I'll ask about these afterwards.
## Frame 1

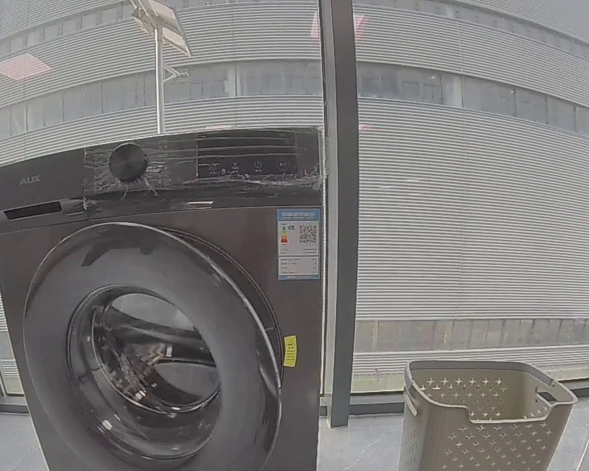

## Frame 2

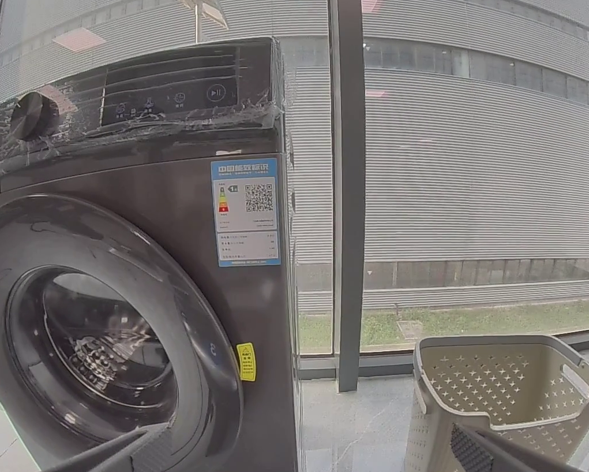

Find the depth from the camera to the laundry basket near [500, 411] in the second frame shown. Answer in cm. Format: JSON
{"estimate_cm": 57.9}
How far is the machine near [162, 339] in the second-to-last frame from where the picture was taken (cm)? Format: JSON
{"estimate_cm": 56.2}
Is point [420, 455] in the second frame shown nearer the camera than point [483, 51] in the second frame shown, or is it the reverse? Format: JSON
{"estimate": "point [420, 455] in the second frame shown"}
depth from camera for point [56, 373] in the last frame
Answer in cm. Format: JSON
{"estimate_cm": 39.9}
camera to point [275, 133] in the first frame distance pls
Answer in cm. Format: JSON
{"estimate_cm": 54.8}
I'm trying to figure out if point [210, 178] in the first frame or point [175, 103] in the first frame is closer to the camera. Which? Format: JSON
{"estimate": "point [210, 178] in the first frame"}
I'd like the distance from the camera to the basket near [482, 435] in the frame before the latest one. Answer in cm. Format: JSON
{"estimate_cm": 59.5}
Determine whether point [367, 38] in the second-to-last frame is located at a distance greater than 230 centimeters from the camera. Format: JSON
{"estimate": false}
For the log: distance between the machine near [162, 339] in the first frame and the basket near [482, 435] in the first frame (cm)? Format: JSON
{"estimate_cm": 65.8}
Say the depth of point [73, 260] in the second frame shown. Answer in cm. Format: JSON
{"estimate_cm": 32.0}
